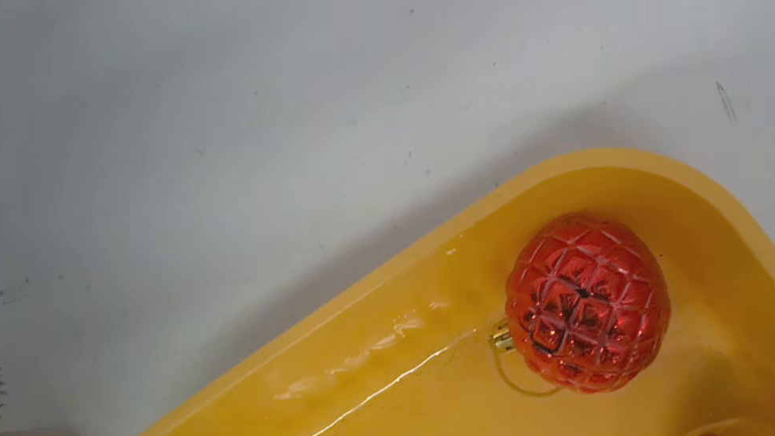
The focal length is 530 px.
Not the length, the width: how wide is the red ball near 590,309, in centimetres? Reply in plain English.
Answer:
I'd estimate 5.2cm.
